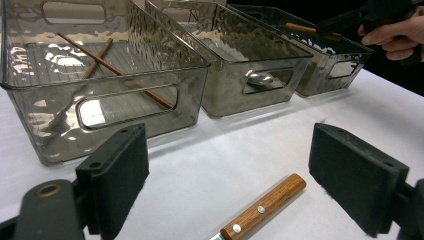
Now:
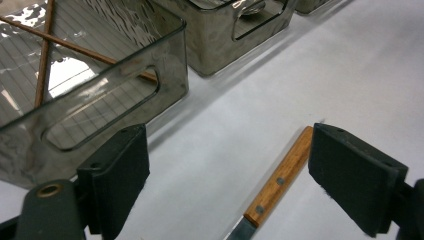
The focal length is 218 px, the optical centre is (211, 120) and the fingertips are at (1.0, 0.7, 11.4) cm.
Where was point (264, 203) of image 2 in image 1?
[242, 224]
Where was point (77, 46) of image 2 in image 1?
[118, 70]
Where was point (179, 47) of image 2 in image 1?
[200, 82]
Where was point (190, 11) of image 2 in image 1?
[214, 61]
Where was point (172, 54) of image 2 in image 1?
[191, 88]
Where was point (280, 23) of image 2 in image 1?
[282, 96]
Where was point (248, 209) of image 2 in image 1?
[226, 225]
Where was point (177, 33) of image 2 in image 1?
[202, 68]
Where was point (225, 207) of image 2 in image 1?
[205, 221]
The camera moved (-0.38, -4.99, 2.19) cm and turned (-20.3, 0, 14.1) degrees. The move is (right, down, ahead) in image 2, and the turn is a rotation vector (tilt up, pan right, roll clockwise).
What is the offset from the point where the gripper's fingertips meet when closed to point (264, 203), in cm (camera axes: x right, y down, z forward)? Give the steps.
Match in image 1: (242, 224)
Lens distortion: small
Corrected for the turn = (242, 224) rotated by (20.3, 0, -14.1) degrees = (253, 131)
Disparity in y = 131 - 203 = -72 px
Pixels from centre = 131 - 120 = 11 px
Depth = (focal length × move down - pixels from centre × move ahead) / disparity = (218 × (-4.99) - 11 × 2.19) / (-72) = (-1087.82 - 24.09) / (-72) = -1111.91 / (-72) = 15.4 cm
Right of the camera = (x - centre x) × depth / focal length = (264 - 211) × 15.4 / 218 = 3.7 cm
Down from the camera = (y - centre y) × depth / focal length = (203 - 120) × 15.4 / 218 = 5.9 cm
From the fingertips = (right, down, depth) - fingertips = (3.7, 5.9, 15.4) - (1.0, 0.7, 11.4) = (2.7, 5.2, 4.0) cm
Is that point where the fingertips would close? no
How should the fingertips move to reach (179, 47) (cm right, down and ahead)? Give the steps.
Match in image 1: (200, 82)
Lens distortion: small
Corrected for the turn = (200, 82) rotated by (20.3, 0, -14.1) degrees = (178, -1)
Disparity in y = -1 - 47 = -48 px
Pixels from centre = -1 - 120 = -121 px
Depth = (focal length × move down - pixels from centre × move ahead) / disparity = (218 × (-4.99) - (-121) × 2.19) / (-48) = (-1087.82 - (-264.99)) / (-48) = -822.83 / (-48) = 17.1 cm
Right of the camera = (x - centre x) × depth / focal length = (179 - 211) × 17.1 / 218 = -2.5 cm
Down from the camera = (y - centre y) × depth / focal length = (47 - 120) × 17.1 / 218 = -5.7 cm
From the fingertips = (right, down, depth) - fingertips = (-2.5, -5.7, 17.1) - (1.0, 0.7, 11.4) = (-3.5, -6.4, 5.7) cm
Is that point where the fingertips would close? no
